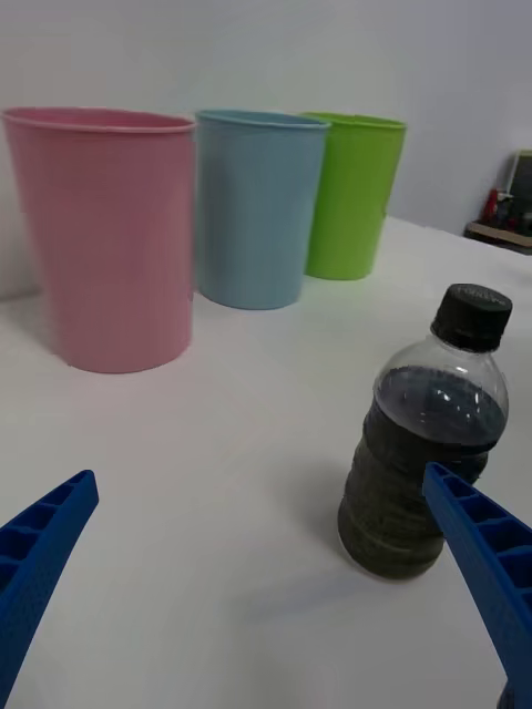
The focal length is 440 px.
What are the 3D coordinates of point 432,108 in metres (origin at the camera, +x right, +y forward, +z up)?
(0.397, 1.018, 0.587)

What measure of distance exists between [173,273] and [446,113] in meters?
1.002

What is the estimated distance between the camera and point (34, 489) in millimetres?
311

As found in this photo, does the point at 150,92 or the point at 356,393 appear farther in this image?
the point at 150,92

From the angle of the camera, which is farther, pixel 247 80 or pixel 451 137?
pixel 451 137

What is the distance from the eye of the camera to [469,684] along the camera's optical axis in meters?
0.228

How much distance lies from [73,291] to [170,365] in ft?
0.393

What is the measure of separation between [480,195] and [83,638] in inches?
65.31

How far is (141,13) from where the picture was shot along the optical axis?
50.2 cm

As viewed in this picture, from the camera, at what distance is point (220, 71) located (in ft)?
1.961

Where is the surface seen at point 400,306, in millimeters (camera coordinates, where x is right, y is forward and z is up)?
(195, 622, 72)

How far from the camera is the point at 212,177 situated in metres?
0.504

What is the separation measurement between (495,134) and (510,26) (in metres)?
0.286

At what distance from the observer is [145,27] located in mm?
510

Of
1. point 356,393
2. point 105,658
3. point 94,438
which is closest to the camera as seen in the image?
point 105,658

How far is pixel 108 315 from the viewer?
1.299 ft

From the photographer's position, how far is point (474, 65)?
1081mm

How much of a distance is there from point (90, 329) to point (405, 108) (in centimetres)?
87.4

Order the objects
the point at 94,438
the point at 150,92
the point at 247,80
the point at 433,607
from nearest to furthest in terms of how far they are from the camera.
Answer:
1. the point at 433,607
2. the point at 94,438
3. the point at 150,92
4. the point at 247,80

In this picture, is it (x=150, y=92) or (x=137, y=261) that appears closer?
(x=137, y=261)

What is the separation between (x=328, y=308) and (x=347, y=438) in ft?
0.846

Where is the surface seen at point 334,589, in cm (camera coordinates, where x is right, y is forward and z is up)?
(4.3, 26.5, -14.3)

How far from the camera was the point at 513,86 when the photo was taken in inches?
50.90
